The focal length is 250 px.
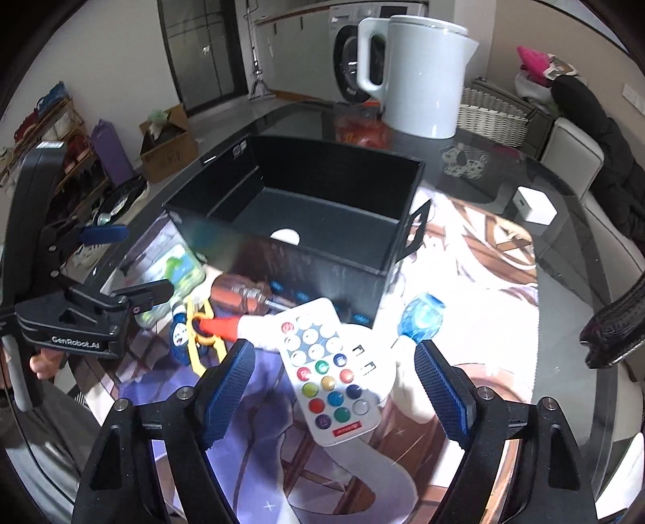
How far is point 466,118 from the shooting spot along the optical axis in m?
0.616

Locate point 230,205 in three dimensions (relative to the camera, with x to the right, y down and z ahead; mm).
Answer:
(-105, -76, 229)

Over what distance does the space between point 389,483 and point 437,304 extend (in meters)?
0.128

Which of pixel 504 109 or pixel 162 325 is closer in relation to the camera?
pixel 162 325

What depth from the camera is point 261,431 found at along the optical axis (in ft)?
0.447

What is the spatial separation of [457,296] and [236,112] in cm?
236.4

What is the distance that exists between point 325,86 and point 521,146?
1364 mm

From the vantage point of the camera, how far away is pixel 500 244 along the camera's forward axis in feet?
0.710

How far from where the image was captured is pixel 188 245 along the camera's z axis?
7.64 inches

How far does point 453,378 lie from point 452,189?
0.862ft

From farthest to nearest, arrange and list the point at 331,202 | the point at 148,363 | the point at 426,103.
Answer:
the point at 426,103 > the point at 331,202 > the point at 148,363

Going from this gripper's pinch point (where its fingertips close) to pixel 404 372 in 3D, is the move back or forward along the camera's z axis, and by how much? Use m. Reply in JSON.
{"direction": "forward", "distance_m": 0.028}

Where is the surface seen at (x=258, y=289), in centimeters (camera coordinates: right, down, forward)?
(-5.3, 0.7, 16.9)

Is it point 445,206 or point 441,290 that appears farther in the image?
point 445,206

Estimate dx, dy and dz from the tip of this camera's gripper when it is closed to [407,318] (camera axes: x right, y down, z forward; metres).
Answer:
(0.050, -0.009, 0.036)

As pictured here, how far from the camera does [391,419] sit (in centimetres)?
14.0

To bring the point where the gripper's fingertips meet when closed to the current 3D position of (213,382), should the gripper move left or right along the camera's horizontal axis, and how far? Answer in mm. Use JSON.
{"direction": "left", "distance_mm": 44}

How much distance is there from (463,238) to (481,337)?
104 mm

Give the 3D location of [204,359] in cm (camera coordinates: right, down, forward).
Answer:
(-9.9, 6.1, 16.4)

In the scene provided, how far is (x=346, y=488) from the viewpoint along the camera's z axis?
11.5 cm

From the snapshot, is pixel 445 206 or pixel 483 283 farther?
pixel 445 206

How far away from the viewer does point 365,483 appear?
0.380 ft

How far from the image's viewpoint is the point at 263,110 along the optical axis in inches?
65.56

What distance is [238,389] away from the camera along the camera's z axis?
3.54 inches

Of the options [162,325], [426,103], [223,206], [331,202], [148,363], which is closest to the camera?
[148,363]

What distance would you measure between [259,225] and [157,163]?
139.5 cm

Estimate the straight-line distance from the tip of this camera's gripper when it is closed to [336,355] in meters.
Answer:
0.012
